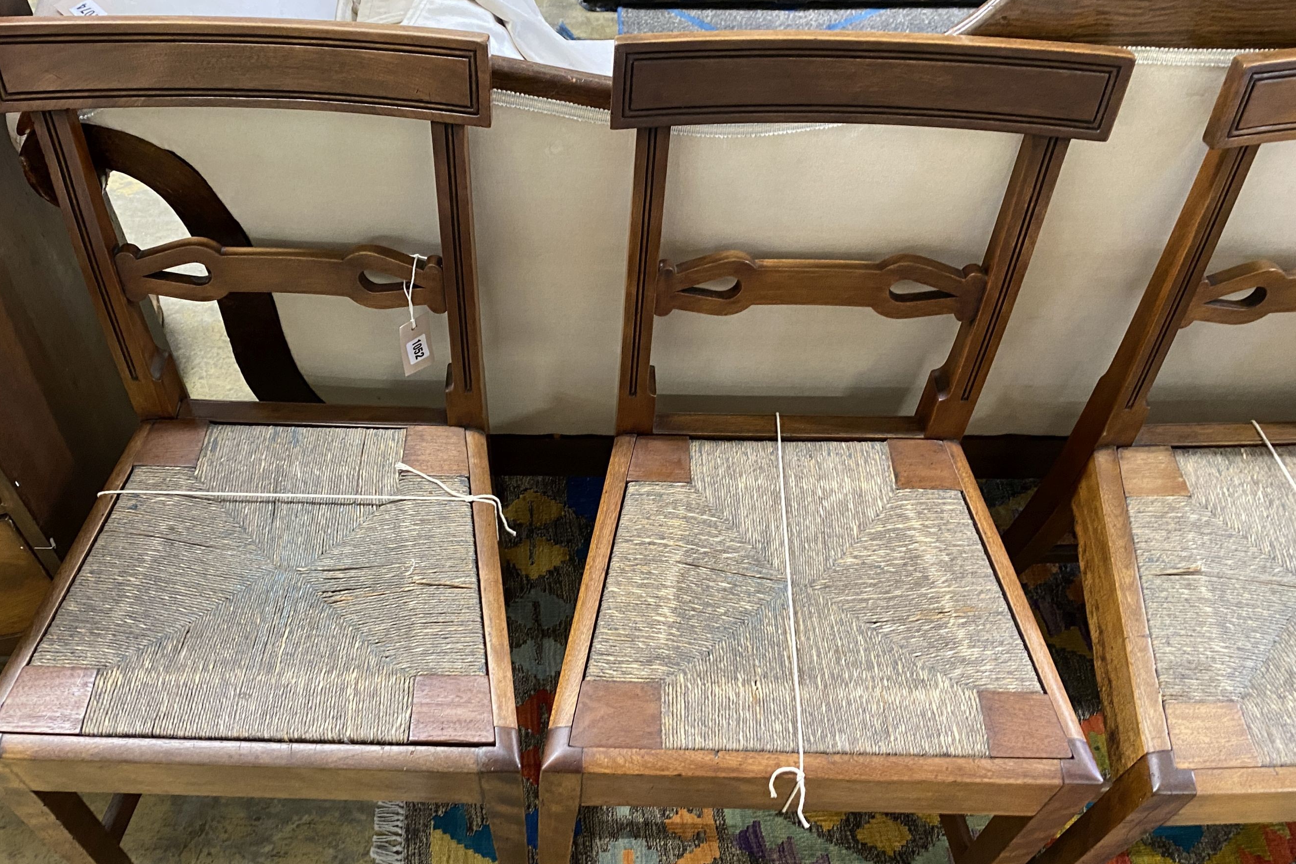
Operator: how far away is the chair top rail at (235, 65) from the camera in this shot
(A) 2.06 m
(B) 0.61 m
(C) 0.33 m
(D) 1.12 m
Robot: (D) 1.12 m
Operator: Depth of the point at (310, 534) from the viewer?
(A) 1.25 m
(B) 0.62 m
Robot: (A) 1.25 m
Operator: Looking at this photo, what's the depth of the woven rush seating at (271, 598)?
(A) 1.20 m
(B) 2.54 m
(C) 5.40 m
Robot: (A) 1.20 m
Operator: If I'm looking through this camera, how far away is the chair leg at (1095, 839)?
(A) 1.20 m
(B) 0.78 m
Robot: (A) 1.20 m
Operator: What's the distance to the point at (1171, 647) from the camera position?
(A) 2.00 m
(B) 3.37 m
(C) 1.19 m
(D) 0.71 m
Robot: (C) 1.19 m
